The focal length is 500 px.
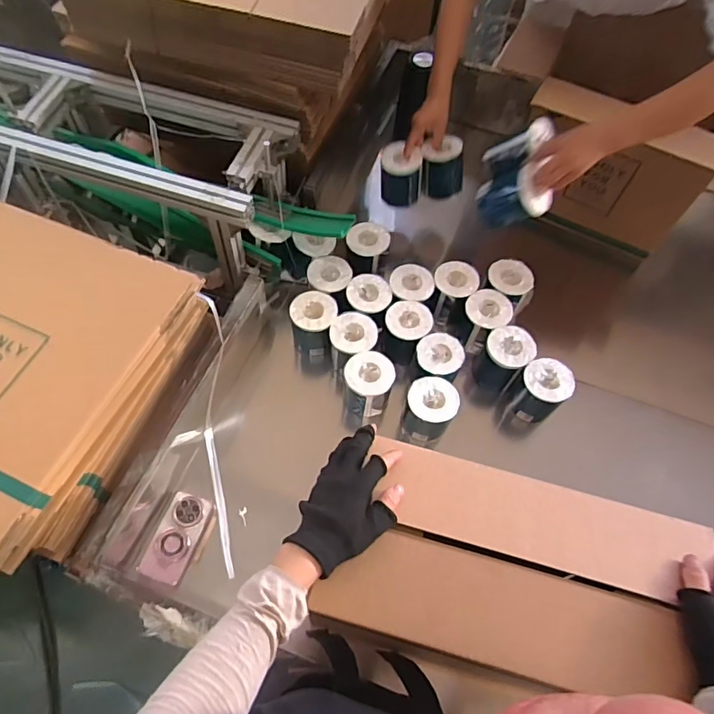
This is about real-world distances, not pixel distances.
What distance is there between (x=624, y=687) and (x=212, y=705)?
38.2cm

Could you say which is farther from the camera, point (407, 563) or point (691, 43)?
point (691, 43)

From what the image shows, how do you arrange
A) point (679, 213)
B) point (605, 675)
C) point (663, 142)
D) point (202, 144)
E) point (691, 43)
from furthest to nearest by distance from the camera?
point (202, 144) > point (679, 213) > point (663, 142) > point (691, 43) > point (605, 675)

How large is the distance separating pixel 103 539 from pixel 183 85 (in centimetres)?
95.8

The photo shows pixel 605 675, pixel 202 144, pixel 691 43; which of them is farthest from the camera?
pixel 202 144

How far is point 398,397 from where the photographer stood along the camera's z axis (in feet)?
3.706

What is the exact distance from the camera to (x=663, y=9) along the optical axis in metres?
1.046

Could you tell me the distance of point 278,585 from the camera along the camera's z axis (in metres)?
0.427

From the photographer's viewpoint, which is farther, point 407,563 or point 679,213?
point 679,213

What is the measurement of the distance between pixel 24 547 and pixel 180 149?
1.234 meters

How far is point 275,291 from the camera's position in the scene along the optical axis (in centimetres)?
120.3

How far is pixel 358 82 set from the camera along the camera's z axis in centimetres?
136.5

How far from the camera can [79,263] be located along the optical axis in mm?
878

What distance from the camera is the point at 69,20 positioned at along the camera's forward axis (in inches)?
45.85

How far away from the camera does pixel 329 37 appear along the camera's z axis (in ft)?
3.314

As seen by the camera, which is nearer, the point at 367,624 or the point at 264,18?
the point at 367,624

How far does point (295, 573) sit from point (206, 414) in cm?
62.5

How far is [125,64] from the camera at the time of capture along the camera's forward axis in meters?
1.130

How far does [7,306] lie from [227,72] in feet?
2.169

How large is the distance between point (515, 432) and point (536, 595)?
69.3 cm

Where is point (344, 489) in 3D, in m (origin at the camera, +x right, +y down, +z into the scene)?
(-0.012, 0.135, 0.488)

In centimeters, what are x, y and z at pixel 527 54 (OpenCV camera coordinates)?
(39.5, -69.7, 127.9)

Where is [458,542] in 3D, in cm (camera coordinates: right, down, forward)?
(10.4, 19.3, 50.3)
